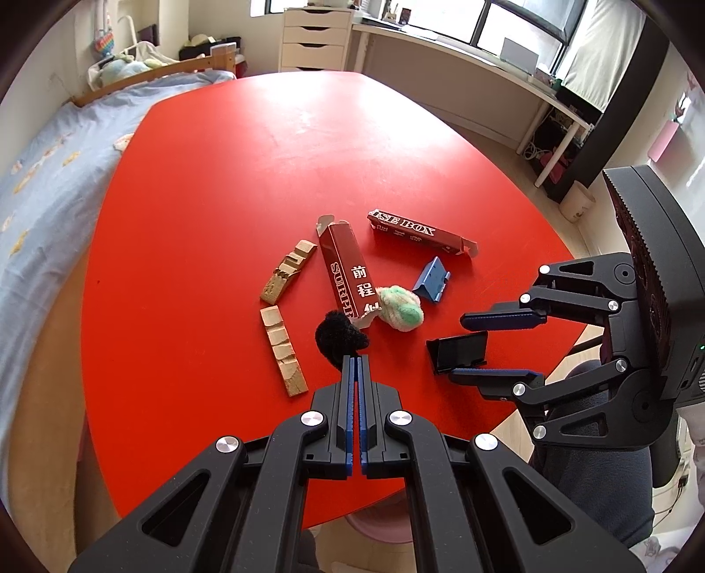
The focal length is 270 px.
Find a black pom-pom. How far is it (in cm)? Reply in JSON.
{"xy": [339, 338], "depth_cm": 12.1}
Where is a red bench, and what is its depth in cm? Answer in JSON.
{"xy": [229, 184], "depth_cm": 22.6}
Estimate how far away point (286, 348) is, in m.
0.154
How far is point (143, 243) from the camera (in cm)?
17.9
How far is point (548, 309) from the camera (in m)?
0.136
